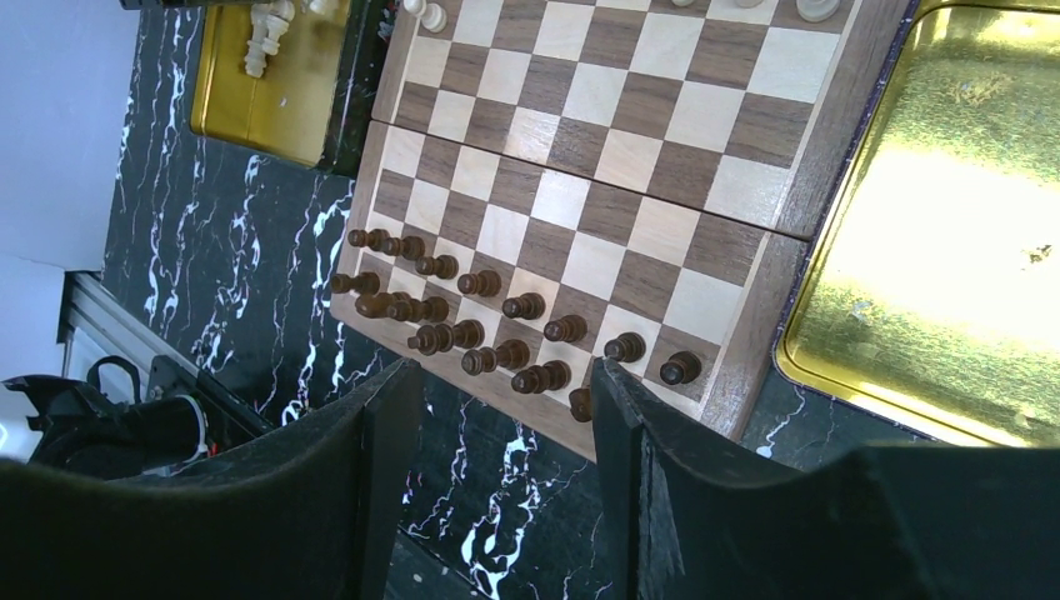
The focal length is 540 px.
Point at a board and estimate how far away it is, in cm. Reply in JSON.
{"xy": [671, 274], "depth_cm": 27.0}
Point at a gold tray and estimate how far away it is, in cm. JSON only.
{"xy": [921, 336], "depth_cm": 23.6}
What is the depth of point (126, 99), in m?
0.596
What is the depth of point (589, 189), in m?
0.291
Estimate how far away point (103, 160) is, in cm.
62.4
